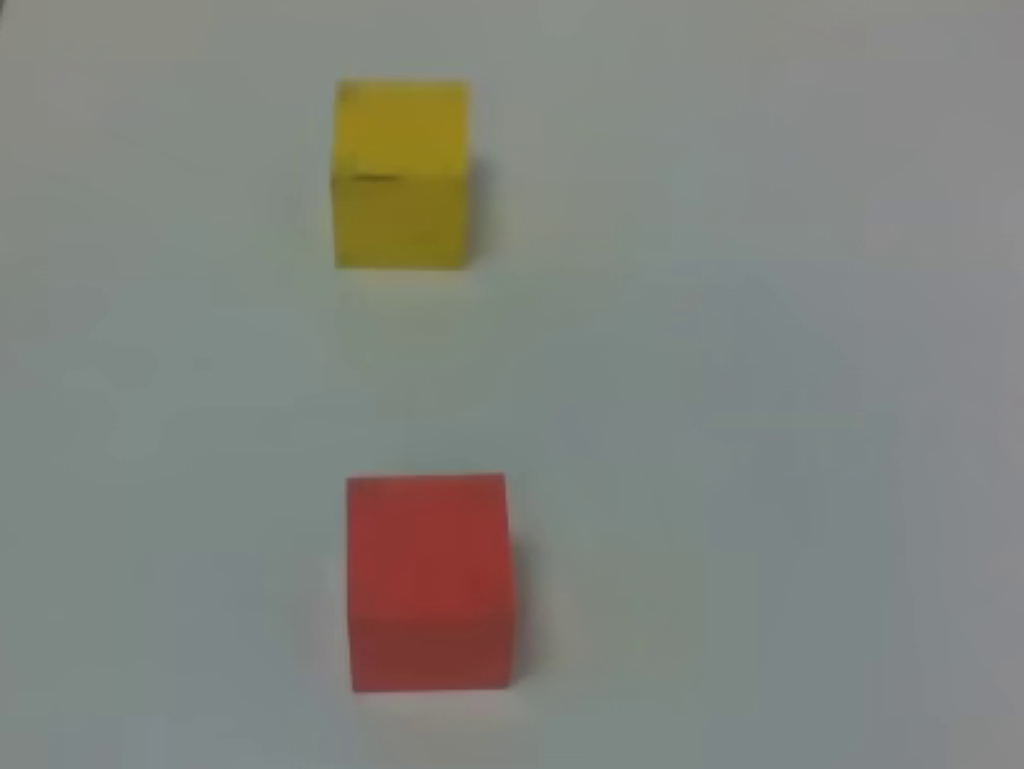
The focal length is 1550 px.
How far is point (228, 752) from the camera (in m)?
0.38
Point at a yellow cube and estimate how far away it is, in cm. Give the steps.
Location: (402, 169)
Edge pixels: (400, 80), (400, 269)
Size in pixels = 269 - 80 = 189 px
Physical size ~ 5.5 cm
Depth = focal length * physical size / size in pixels = 1550 * 5.5 / 189 = 45.1 cm
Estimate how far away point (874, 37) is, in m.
0.55
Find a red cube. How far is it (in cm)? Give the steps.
Location: (427, 578)
Edge pixels: (431, 476), (431, 691)
Size in pixels = 691 - 476 = 215 px
Physical size ~ 5.4 cm
Depth = focal length * physical size / size in pixels = 1550 * 5.4 / 215 = 38.9 cm
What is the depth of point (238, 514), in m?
0.43
